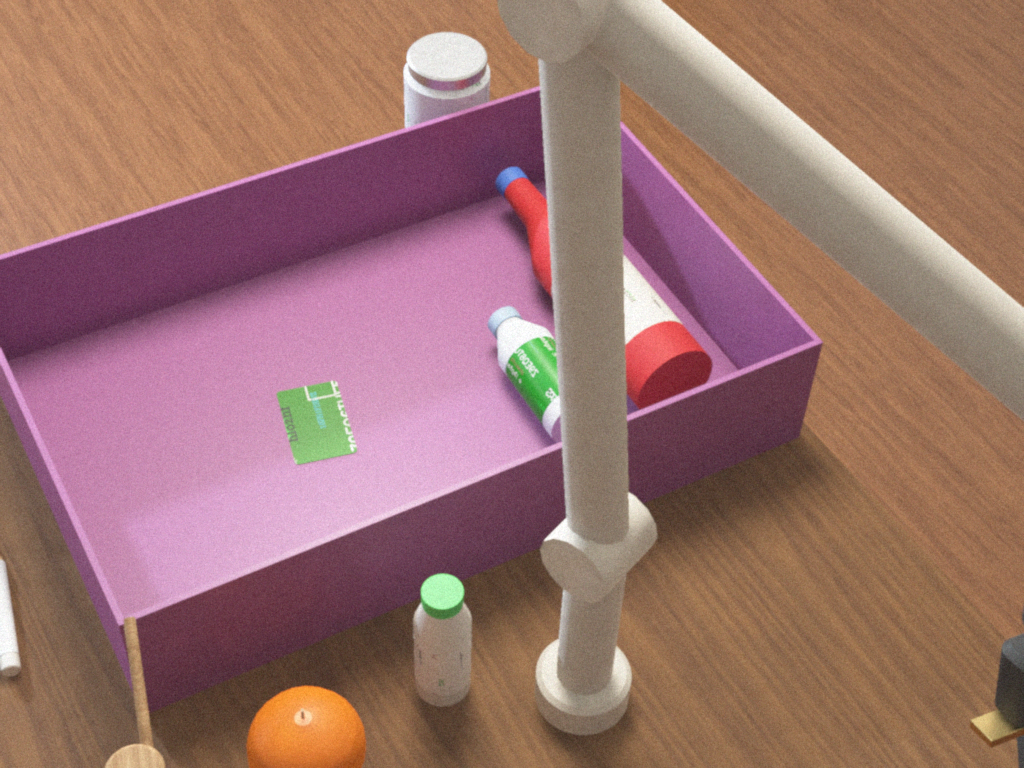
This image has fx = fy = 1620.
| dist the bottle at <529, 365> to the card at <316, 422> (m) | 0.19 |
| sensor-to-bottle at <529, 365> distance (m) | 1.39 |
| depth at the card at <316, 422> (m) | 1.40 |
| excess range of the spot at pixel <338, 430> relative to the spot at pixel <798, 143> (m) | 0.61 |
| viewer distance to the spot at pixel <449, 330> (m) | 1.48 |
| the spot at pixel <452, 211> depth from viewpoint (m) | 1.59 |
